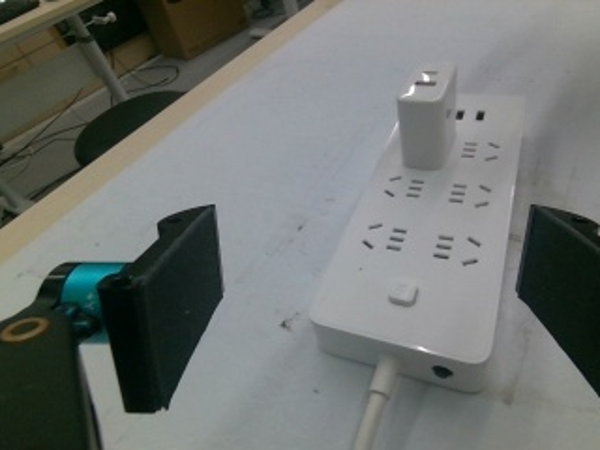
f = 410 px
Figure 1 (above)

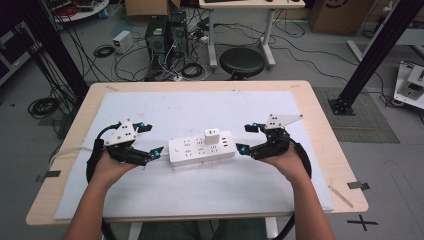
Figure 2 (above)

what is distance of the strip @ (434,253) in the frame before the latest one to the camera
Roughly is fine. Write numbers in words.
Two hundred five millimetres
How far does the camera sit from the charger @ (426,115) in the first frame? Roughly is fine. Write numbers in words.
Two hundred twenty-six millimetres
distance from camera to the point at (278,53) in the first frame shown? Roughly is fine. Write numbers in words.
Five hundred fourteen millimetres
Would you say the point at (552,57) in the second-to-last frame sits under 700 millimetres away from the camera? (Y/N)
Y
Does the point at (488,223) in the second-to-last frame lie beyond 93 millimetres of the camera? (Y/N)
Y
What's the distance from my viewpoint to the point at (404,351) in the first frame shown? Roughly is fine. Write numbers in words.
One hundred seventy-seven millimetres
